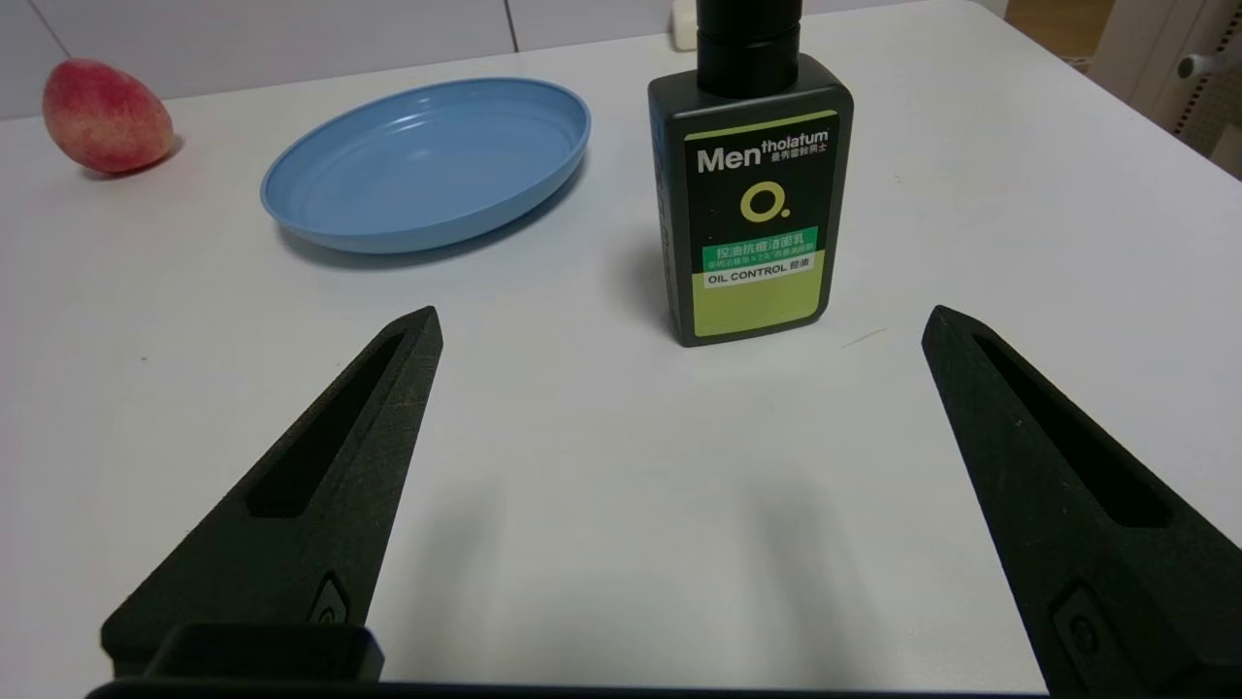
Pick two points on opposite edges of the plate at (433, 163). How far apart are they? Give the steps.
Physical size ≈ 19.6 cm
Edges: (269, 213), (590, 121)
Size in the image = √((590 - 269)² + (213 - 121)²) = 334 px
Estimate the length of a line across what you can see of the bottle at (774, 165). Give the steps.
Physical size ≈ 6.5 cm
Edges: (656, 176), (845, 159)
Size in the image = √((845 - 656)² + (176 - 159)²) = 190 px
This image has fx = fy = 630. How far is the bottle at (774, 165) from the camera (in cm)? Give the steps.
Distance from the camera = focal length × physical size / size in the image = 630 × 6.5 / 190 = 21.6 cm
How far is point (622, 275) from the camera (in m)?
0.309
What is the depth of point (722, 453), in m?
0.225
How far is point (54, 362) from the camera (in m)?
0.314
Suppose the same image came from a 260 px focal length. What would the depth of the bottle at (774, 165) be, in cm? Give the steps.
Distance from the camera = focal length × physical size / size in the image = 260 × 6.5 / 190 = 8.9 cm
